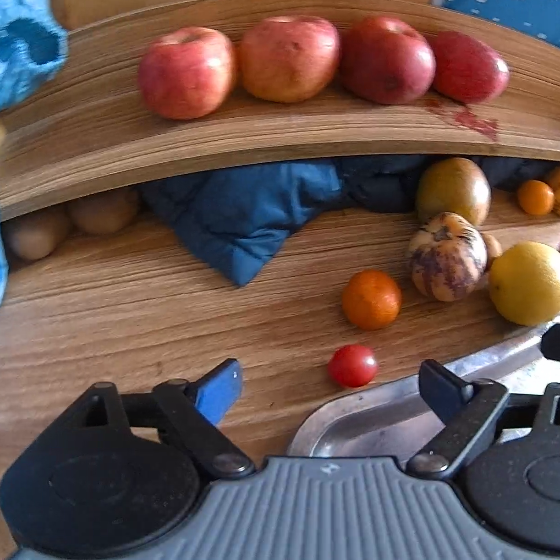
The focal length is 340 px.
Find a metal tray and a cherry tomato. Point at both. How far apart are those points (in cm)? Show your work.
Metal tray: pixel (382, 420), depth ≈ 16.0 cm
Cherry tomato: pixel (351, 366), depth ≈ 16.4 cm
Offset across the image ≈ 3.2 cm
Depth offset = 16.4 - 16.0 = 0.4 cm
Straight-line distance = √(offset across the image² + depth offset²) = √(3.2² + 0.4²) = 3.2 cm
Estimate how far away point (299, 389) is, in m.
0.172
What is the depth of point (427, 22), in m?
0.211
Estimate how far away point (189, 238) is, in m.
0.203
